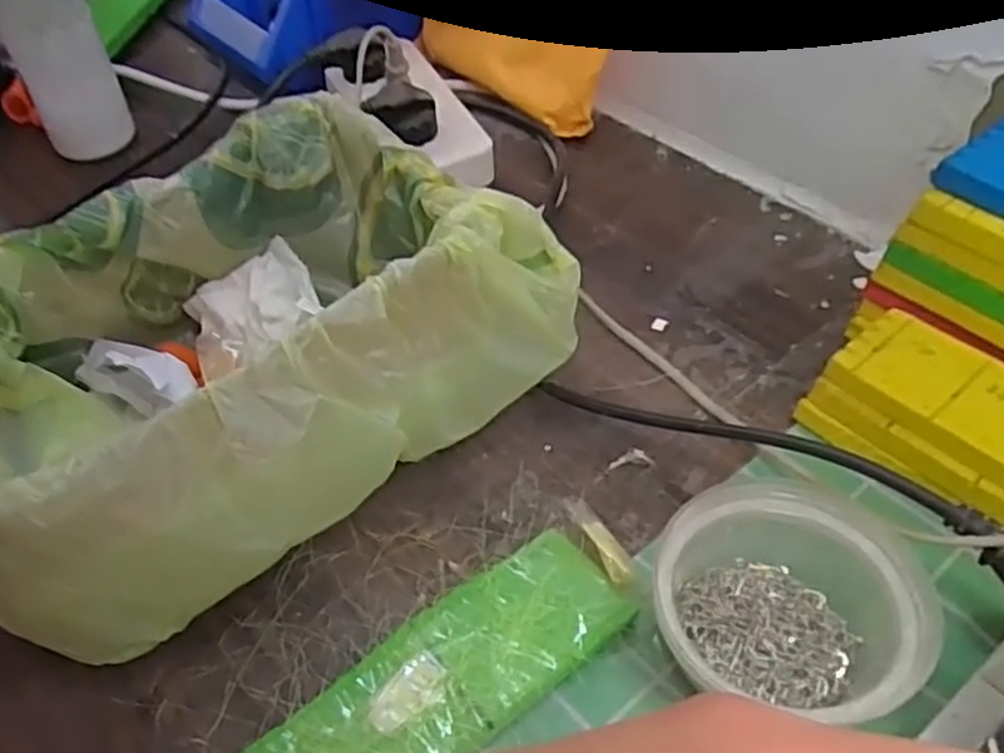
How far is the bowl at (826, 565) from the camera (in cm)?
31.6
